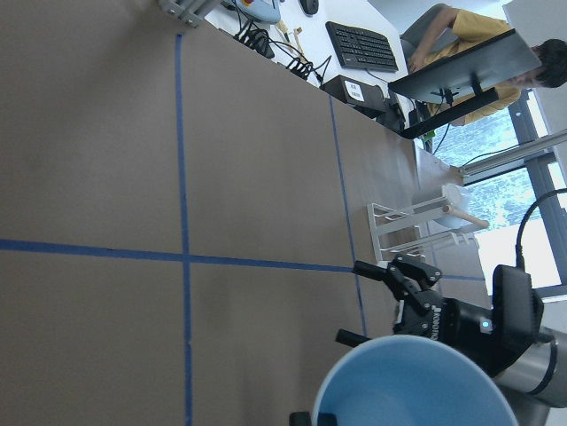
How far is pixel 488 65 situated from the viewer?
1098 mm

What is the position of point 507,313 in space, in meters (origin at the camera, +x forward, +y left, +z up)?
(0.415, -0.225, -0.099)

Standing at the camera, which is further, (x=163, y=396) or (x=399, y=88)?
(x=399, y=88)

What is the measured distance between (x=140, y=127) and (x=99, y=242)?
0.164 meters

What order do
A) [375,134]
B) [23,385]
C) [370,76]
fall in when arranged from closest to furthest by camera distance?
[23,385], [375,134], [370,76]

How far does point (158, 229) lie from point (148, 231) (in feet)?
0.047

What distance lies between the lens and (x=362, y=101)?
117.4 centimetres

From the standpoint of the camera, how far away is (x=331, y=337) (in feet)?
2.370

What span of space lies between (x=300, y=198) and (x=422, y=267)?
0.933 feet

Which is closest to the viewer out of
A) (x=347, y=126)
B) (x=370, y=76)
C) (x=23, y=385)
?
(x=23, y=385)

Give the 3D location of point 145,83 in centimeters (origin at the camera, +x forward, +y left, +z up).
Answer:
(55.5, 18.6, 17.7)

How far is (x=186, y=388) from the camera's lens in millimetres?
486

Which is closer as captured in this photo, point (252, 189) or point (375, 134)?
point (252, 189)

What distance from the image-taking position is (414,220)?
0.865m

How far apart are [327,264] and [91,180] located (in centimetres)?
44.7

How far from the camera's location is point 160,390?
1.510ft

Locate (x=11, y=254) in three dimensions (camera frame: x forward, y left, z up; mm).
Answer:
(385, 255, -36)

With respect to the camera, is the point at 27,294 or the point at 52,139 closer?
the point at 27,294

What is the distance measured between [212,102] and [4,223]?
35.1 cm

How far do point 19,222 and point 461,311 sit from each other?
0.456 m

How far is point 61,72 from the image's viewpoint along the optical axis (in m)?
0.468

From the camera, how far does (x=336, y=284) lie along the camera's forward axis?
30.57 inches

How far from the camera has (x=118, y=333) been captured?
0.441 meters
